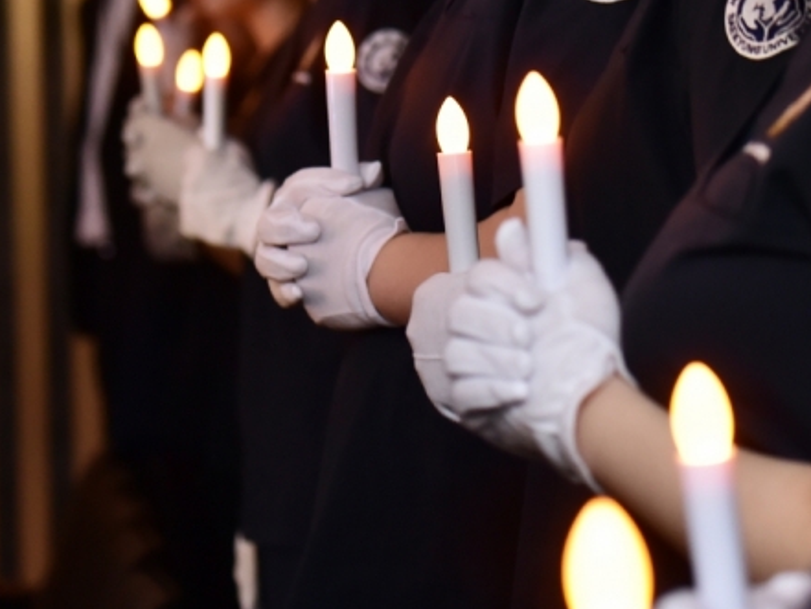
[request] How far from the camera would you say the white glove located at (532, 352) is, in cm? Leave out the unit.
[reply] 133.3
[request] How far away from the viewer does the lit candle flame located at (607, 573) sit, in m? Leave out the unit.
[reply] 0.893
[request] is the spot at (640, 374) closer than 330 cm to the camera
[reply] Yep.
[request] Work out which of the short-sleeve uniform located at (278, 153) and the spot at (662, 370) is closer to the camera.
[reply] spot at (662, 370)
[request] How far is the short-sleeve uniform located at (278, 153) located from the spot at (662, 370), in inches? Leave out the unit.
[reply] 41.4
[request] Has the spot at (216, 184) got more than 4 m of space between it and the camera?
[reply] Nope.
